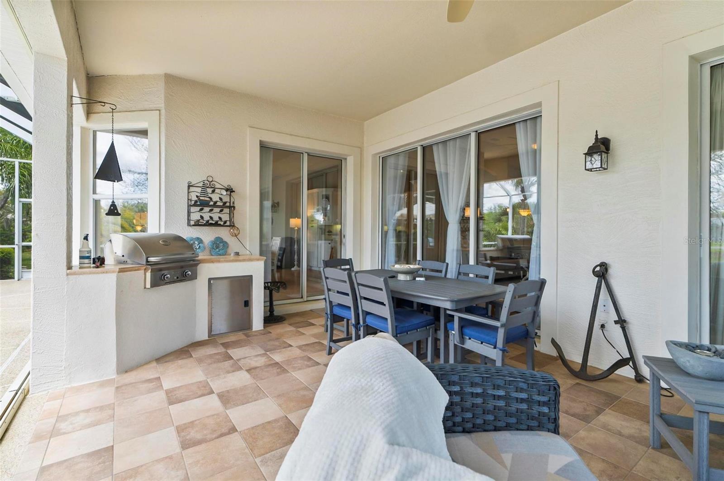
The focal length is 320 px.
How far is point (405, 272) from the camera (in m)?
3.518
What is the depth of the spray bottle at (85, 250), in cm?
273.4
